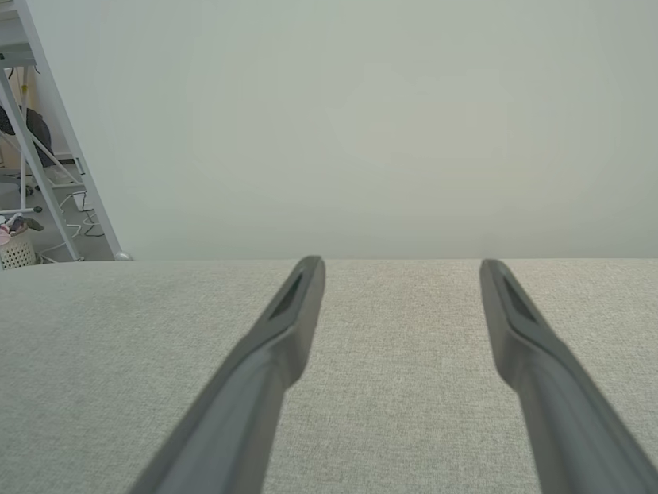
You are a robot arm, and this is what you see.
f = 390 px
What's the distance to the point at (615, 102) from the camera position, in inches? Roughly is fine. The point at (615, 102) sits about 19 in away.
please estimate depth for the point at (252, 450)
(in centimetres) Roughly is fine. Maybe 7 cm.
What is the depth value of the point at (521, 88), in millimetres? 526 mm.
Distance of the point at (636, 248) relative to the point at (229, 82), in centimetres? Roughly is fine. They're about 73 cm apart.
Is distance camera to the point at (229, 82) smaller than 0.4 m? No.
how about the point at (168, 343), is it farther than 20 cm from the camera Yes.
